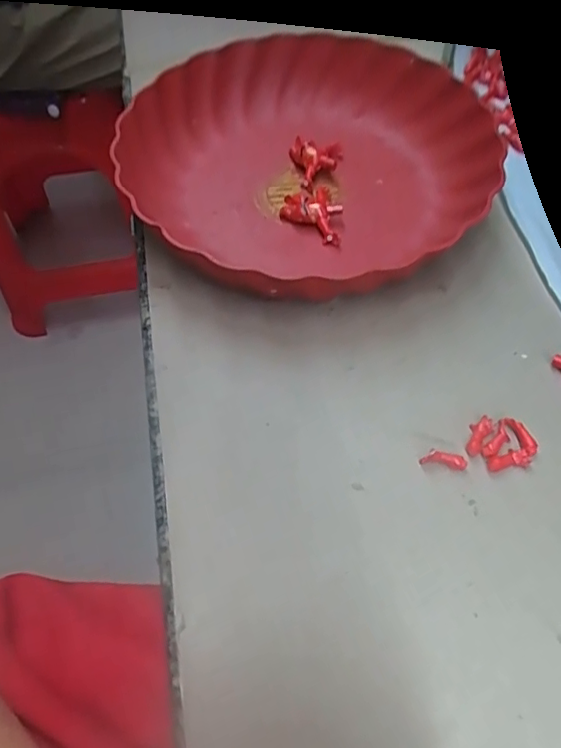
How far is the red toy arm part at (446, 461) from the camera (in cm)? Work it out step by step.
Edge pixels: (420, 459), (467, 465)
Physical size ≈ 2.5 cm
Size in the image = √((467 - 420)² + (465 - 459)²) = 47 px
Focal length ≈ 570 px
Depth = focal length · physical size / size in the image = 570 · 2.5 / 47 = 30.3 cm
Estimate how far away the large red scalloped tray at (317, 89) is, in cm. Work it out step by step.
Edge pixels: (111, 158), (505, 158)
Physical size ≈ 26.6 cm
Size in the image = 505 - 111 = 394 px
Depth = focal length · physical size / size in the image = 570 · 26.6 / 394 = 38.5 cm
